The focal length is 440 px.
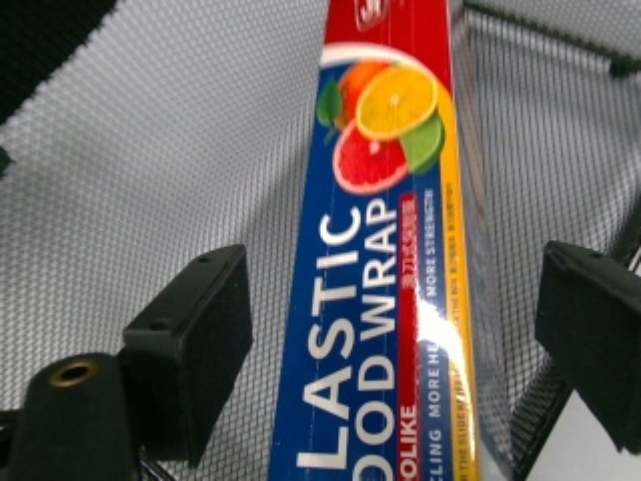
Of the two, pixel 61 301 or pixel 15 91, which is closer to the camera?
pixel 61 301

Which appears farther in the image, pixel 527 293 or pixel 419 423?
pixel 527 293

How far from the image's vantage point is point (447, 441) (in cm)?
9.5

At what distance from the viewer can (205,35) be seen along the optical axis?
0.978ft

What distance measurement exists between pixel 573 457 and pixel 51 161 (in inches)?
13.24

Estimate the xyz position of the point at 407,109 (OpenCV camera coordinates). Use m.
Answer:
(0.028, -0.042, 0.136)

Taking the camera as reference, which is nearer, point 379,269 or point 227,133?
point 379,269

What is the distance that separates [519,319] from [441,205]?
0.344 feet

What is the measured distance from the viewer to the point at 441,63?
0.139 m

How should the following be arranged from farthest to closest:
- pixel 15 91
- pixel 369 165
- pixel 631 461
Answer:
pixel 15 91 > pixel 631 461 > pixel 369 165

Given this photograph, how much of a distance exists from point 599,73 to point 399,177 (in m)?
0.167

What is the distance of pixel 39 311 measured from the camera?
0.861ft

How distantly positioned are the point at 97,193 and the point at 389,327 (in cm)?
23.6

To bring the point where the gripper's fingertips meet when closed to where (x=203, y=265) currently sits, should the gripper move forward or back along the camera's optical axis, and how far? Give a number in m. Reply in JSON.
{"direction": "back", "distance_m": 0.020}

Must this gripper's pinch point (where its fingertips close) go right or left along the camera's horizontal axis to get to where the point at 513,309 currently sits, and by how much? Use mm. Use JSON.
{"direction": "right", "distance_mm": 71}

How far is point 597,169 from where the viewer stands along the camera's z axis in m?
0.203

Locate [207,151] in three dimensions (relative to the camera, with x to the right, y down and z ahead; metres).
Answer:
(-0.067, -0.054, 0.269)

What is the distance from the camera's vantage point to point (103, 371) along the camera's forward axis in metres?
0.065

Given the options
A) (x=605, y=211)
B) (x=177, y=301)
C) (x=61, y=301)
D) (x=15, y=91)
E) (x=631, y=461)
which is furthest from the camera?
(x=15, y=91)

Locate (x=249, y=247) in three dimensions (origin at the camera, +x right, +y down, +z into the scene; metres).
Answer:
(-0.038, 0.004, 0.241)

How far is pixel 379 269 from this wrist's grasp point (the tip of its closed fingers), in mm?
6

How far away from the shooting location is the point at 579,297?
8.1 centimetres

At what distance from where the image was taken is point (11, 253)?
28.0cm

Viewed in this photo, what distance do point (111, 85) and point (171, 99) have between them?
0.050 meters

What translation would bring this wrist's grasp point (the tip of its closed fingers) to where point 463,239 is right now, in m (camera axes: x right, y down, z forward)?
(0.019, -0.007, 0.001)

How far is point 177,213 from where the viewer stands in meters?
0.260

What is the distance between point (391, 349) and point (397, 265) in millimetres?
22
